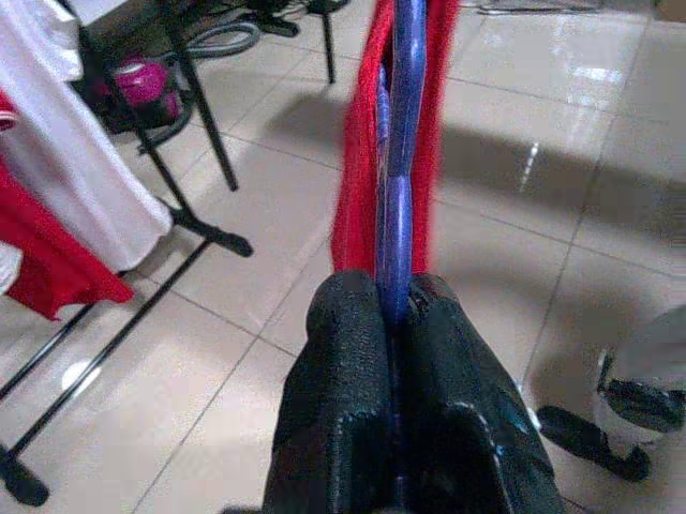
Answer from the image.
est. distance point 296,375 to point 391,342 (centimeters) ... 1.9
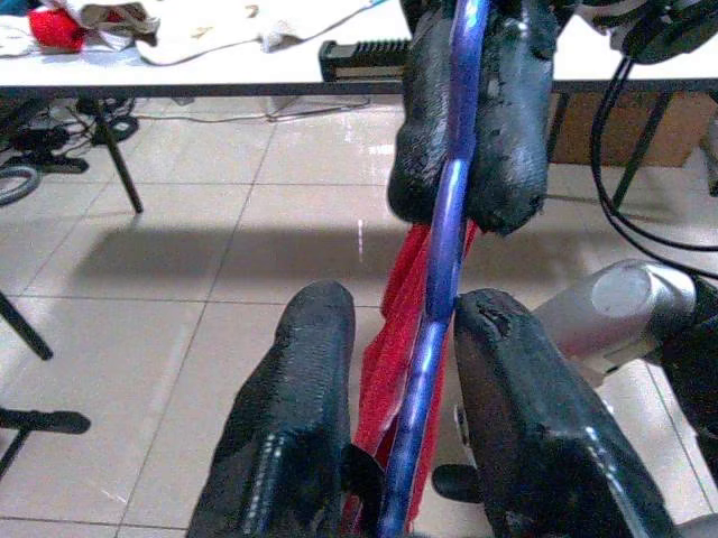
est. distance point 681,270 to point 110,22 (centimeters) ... 76.8
